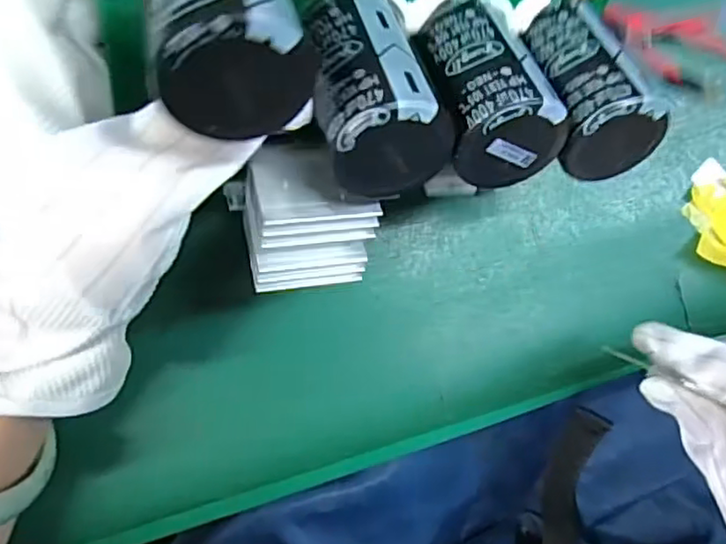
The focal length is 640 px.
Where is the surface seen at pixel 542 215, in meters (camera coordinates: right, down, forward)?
(0.082, -0.026, 0.286)

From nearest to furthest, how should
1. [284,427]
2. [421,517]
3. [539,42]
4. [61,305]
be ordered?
[61,305] → [539,42] → [284,427] → [421,517]

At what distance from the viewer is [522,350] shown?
285 mm

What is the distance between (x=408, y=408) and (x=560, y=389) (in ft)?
0.24

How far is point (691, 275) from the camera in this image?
11.49 inches

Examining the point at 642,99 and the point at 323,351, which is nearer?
the point at 642,99

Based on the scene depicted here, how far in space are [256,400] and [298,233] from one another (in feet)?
0.35

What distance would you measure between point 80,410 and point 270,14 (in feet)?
0.47

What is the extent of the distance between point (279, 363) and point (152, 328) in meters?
0.05

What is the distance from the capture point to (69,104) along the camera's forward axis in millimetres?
167

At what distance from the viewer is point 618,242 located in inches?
11.35

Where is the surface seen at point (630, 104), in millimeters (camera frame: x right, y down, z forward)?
(76, -48, 175)

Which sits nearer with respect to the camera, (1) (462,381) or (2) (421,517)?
(1) (462,381)

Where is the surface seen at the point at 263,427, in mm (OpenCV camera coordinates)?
(-40, 63, 269)

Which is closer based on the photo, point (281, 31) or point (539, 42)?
point (281, 31)

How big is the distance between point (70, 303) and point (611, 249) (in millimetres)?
224

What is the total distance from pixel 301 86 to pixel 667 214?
0.22 m

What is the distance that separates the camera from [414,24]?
0.19 metres

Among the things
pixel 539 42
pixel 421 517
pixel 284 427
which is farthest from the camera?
pixel 421 517

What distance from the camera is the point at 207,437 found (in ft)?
0.87

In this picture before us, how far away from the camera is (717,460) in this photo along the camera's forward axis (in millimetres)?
228

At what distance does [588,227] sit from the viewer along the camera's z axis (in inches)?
11.26

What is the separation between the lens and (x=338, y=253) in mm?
209
